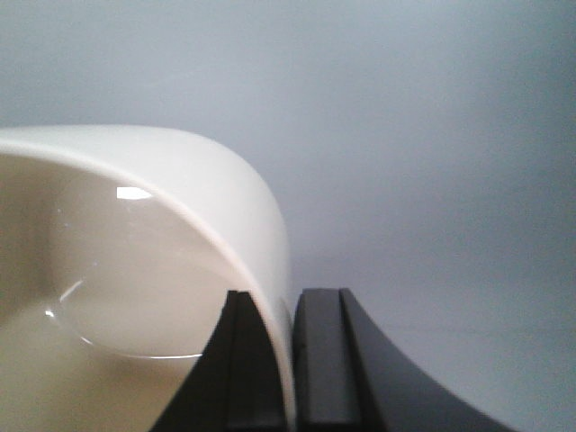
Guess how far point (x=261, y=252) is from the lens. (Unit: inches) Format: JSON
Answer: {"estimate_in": 5}
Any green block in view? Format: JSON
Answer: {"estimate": false}
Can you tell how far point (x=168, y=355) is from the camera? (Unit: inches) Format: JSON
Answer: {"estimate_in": 7}
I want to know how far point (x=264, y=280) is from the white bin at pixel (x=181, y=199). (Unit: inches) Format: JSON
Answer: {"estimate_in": 1}
